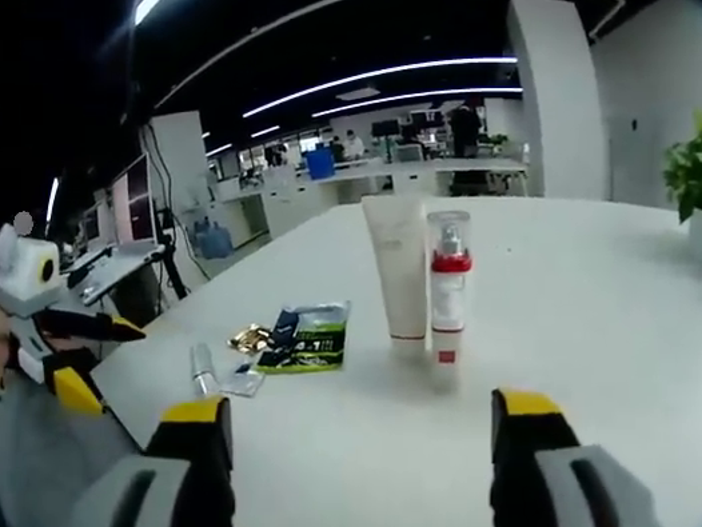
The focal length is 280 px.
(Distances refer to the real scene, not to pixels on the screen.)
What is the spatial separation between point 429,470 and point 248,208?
3.990m

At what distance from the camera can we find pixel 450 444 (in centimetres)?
19.2

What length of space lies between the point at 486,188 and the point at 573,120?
1348mm

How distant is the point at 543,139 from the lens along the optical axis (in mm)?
1893

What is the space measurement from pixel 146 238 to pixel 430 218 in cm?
68.5

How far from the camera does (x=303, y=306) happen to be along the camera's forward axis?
46.9 centimetres

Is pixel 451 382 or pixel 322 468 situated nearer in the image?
pixel 322 468

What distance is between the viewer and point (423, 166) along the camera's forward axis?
2.677 meters

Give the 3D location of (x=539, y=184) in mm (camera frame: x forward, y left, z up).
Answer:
(2175, -1803, 778)

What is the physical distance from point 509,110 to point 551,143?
3.574m

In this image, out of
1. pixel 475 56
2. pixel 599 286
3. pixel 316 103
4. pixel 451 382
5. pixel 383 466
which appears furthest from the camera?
pixel 316 103

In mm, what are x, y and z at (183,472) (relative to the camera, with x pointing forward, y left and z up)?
(47, 44, -54)

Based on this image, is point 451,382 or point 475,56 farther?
point 475,56

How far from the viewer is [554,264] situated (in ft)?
1.409

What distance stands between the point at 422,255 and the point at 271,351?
0.244 metres

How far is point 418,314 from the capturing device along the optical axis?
281 millimetres

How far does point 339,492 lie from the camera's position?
0.169 m

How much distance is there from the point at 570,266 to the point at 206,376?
0.621 metres

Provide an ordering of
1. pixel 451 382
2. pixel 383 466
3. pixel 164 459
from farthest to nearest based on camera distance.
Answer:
1. pixel 451 382
2. pixel 383 466
3. pixel 164 459

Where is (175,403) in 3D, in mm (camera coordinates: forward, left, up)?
(283, 234, -182)

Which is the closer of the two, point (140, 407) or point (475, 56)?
point (140, 407)

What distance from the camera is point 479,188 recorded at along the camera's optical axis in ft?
9.559

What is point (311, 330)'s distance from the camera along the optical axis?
1.299 feet
